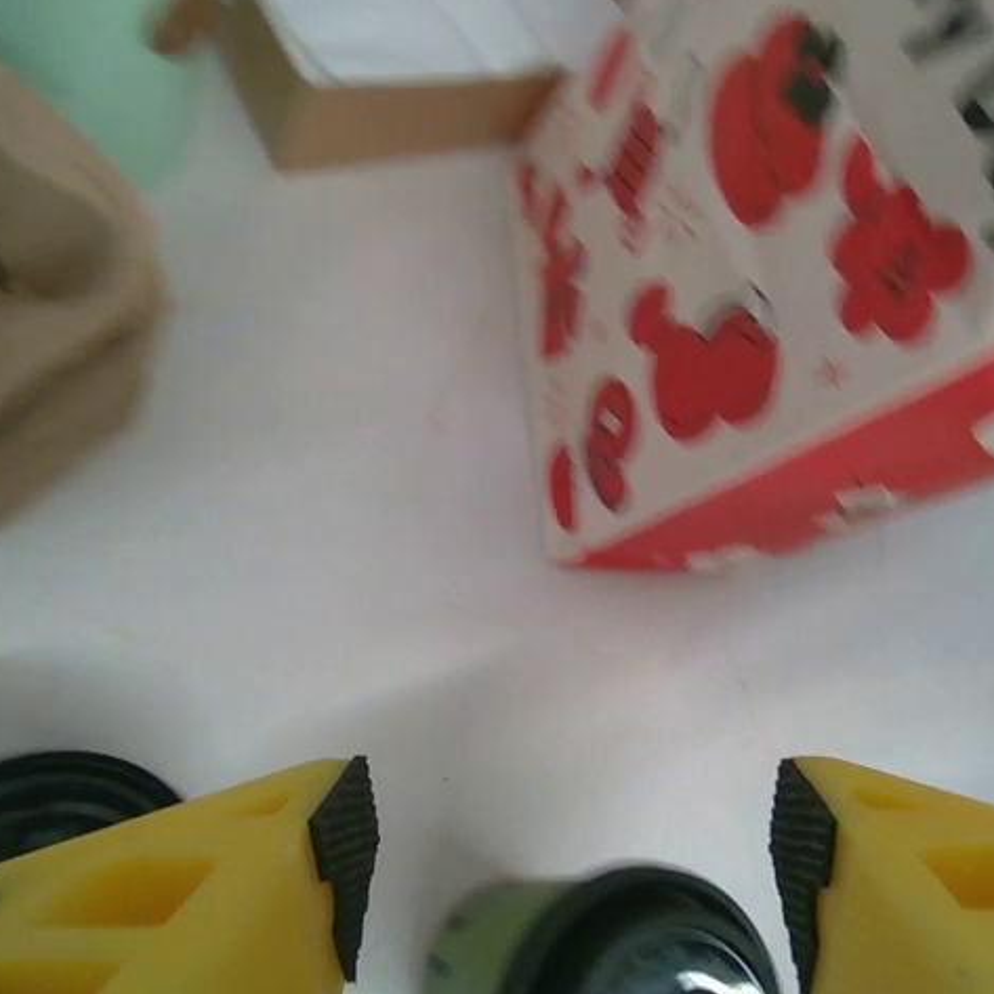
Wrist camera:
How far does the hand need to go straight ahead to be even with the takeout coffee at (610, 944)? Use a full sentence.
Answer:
Counting only the direction the gripper points, the takeout coffee at (610, 944) is ahead of the jaw tips by 67 mm.
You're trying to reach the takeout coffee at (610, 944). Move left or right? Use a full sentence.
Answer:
Horizontally, the takeout coffee at (610, 944) is offset from the gripper to the right.
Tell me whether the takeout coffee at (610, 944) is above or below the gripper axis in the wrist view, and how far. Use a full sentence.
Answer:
For the arm to point straight at the takeout coffee at (610, 944), its up/down shift in the gripper's own frame is 119 mm down.
